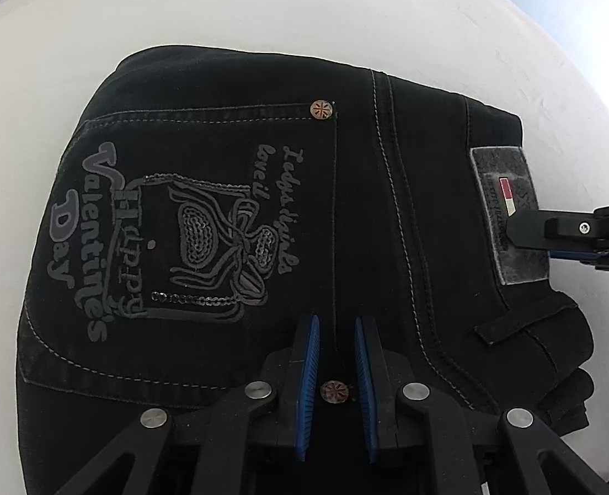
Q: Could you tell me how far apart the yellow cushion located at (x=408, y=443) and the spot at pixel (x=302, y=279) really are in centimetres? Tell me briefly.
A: I can't see the yellow cushion here.
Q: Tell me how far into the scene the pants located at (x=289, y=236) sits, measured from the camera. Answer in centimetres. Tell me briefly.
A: That's 13.3 cm.
